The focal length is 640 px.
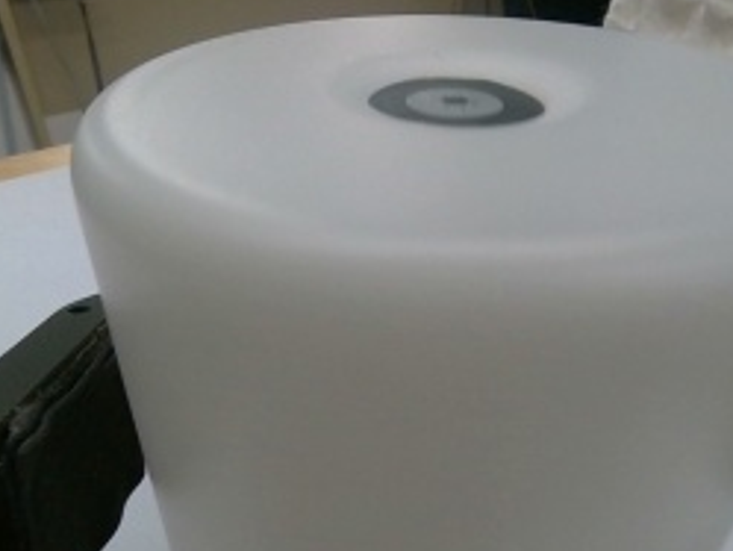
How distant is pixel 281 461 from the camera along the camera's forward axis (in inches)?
2.11

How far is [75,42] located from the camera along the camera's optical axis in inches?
55.58

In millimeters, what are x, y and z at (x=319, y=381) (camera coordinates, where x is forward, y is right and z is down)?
(47, -4, 8)

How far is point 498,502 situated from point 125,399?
0.052 m

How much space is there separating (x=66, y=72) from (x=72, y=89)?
40mm

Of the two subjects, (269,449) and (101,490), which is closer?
(269,449)

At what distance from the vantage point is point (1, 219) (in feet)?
1.019

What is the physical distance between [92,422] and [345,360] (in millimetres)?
46

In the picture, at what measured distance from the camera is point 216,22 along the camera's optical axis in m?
1.546

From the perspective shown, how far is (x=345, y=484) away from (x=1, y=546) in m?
0.042

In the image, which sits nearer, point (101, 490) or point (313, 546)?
point (313, 546)

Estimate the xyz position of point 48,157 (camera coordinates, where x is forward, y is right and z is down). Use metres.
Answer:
(0.412, -0.204, -0.075)

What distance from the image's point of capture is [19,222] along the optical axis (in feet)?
1.006

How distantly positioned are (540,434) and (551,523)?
1.1cm

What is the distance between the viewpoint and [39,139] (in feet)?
4.859

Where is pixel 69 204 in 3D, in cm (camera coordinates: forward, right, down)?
(32.1, -14.8, -3.5)

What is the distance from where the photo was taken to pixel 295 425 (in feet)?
0.166

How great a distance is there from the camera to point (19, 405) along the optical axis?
68mm

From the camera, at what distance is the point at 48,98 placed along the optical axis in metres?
1.447

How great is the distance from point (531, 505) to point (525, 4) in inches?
60.20
